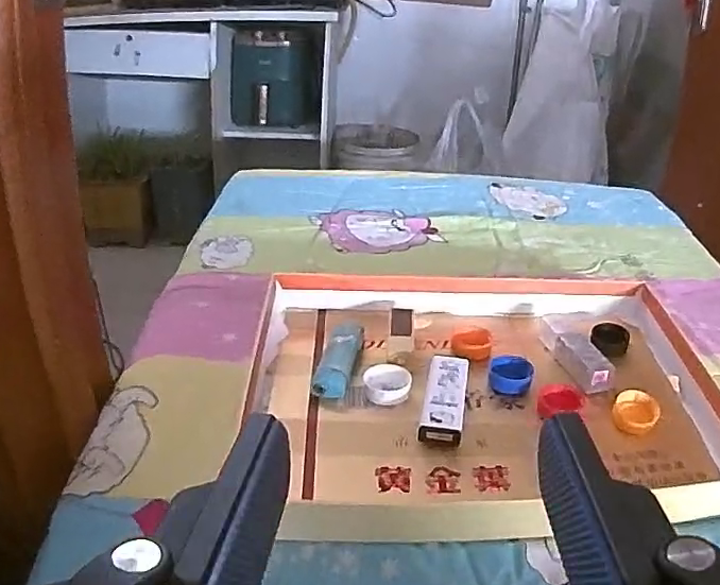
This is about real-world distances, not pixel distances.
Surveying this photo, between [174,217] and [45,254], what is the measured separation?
1.733 meters

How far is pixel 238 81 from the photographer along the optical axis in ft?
6.015

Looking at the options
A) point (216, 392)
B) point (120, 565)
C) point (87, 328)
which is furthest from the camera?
point (216, 392)

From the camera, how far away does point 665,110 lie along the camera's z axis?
1.561 m

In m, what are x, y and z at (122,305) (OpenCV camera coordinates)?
(-0.649, 0.039, 1.702)

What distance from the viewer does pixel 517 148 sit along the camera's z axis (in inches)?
66.55

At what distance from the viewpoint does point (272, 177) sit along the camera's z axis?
777mm

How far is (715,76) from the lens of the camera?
0.984 m

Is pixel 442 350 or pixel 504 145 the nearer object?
pixel 442 350

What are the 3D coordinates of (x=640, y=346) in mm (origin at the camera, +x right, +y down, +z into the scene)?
(214, 43, 468)

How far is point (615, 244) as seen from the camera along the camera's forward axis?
0.639 meters

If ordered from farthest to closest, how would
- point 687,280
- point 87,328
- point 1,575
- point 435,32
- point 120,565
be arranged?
point 435,32, point 687,280, point 87,328, point 1,575, point 120,565

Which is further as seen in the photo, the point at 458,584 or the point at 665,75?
the point at 665,75

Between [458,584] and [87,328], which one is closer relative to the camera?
[458,584]

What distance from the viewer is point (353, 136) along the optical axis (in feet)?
6.992

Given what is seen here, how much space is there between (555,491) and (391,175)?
707mm

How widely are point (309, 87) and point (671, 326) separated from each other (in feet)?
5.187

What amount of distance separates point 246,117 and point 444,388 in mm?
1635

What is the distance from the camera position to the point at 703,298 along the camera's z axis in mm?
548

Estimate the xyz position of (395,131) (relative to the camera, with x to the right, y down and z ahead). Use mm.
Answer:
(116, -544, 2159)

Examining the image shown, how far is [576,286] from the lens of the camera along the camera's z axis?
1.636 feet

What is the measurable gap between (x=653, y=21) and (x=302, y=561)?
1774 mm

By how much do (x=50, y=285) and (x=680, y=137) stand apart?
1.164 meters
